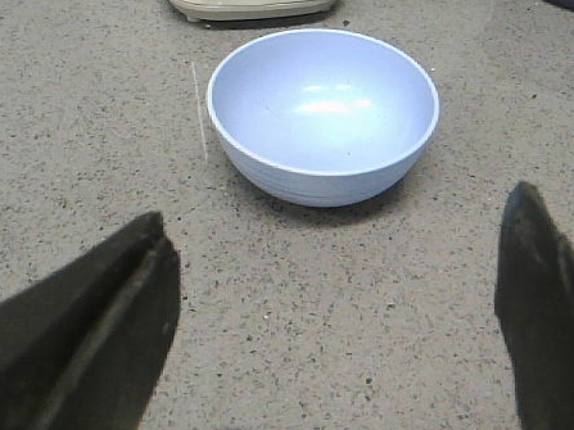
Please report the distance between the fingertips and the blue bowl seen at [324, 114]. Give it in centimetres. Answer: approx. 30 centimetres
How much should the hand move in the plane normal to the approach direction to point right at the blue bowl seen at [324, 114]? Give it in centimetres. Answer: left: 1 centimetre / down: 7 centimetres
